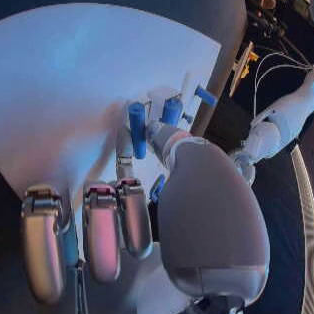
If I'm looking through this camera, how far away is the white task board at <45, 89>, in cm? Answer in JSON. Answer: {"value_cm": 5.9}
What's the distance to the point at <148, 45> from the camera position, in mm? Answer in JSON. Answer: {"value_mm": 108}
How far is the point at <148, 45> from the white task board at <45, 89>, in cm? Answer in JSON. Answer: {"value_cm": 9.1}
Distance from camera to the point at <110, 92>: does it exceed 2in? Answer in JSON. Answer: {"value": true}
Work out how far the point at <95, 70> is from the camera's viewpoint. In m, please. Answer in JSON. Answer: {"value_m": 0.082}
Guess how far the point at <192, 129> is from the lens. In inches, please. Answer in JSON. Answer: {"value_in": 17.6}
